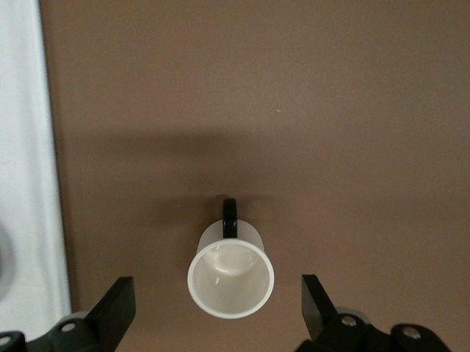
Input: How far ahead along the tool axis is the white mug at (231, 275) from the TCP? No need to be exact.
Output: About 9 in
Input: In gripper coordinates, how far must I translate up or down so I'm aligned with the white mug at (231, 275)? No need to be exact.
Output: Down: 4 in
